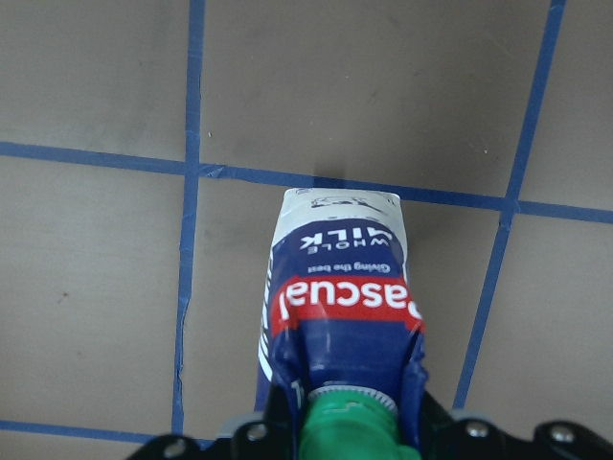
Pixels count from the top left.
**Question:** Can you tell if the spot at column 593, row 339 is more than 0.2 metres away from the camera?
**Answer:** Yes

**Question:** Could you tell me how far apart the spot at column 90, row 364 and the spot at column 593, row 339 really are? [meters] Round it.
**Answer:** About 0.42 metres

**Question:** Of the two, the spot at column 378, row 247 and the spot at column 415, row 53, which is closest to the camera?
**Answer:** The spot at column 378, row 247

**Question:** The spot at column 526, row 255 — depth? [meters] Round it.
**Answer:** About 0.35 metres

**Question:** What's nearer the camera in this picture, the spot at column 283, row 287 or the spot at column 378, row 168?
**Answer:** The spot at column 283, row 287

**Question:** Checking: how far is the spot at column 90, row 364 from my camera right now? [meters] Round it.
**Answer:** About 0.37 metres

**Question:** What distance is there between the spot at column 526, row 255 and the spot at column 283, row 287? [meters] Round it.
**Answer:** About 0.25 metres

